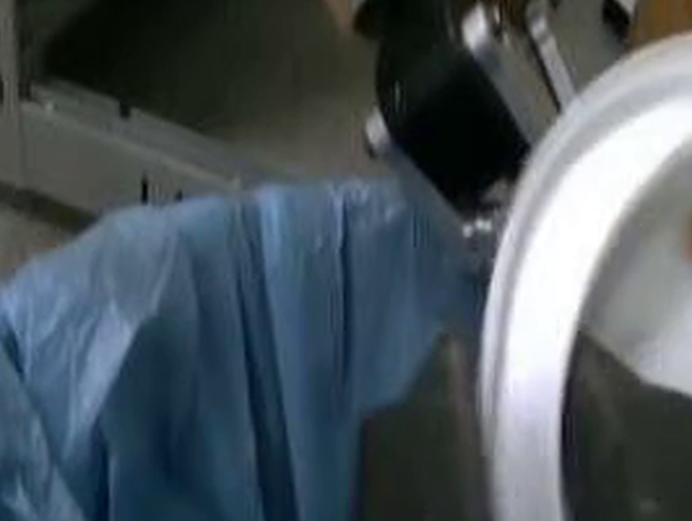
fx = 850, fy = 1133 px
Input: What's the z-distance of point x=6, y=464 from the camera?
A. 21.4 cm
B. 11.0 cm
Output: A.
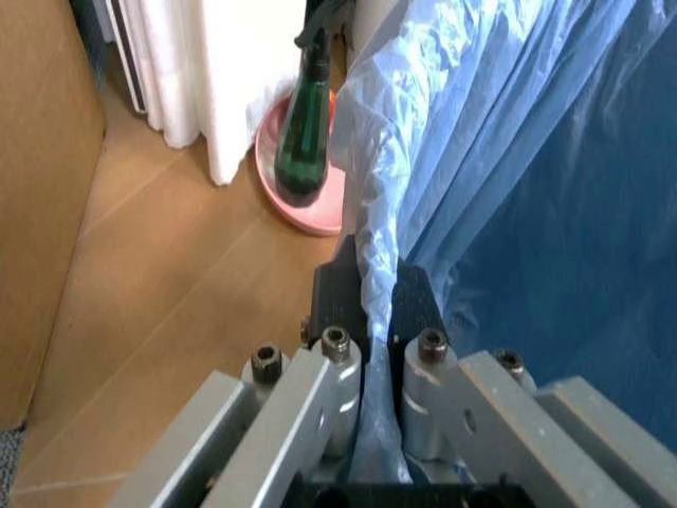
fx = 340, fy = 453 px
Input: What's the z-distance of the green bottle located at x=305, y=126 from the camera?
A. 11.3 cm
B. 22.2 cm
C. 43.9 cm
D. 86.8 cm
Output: C.
